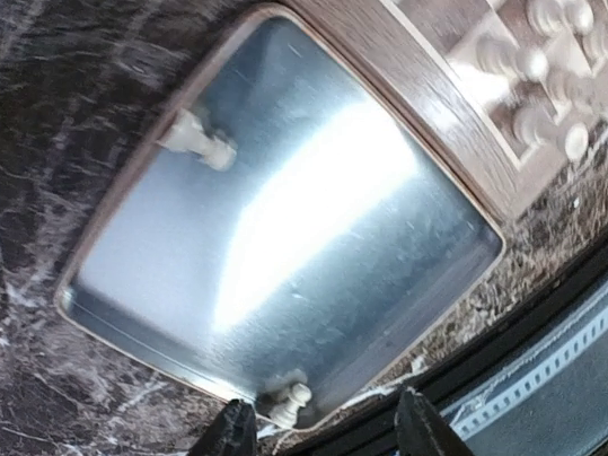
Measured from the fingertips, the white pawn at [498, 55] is 13 cm away.
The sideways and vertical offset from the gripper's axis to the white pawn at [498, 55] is 6 cm to the right and 9 cm up.
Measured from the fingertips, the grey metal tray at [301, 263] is 9 cm away.
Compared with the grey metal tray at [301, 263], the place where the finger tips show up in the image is lower.
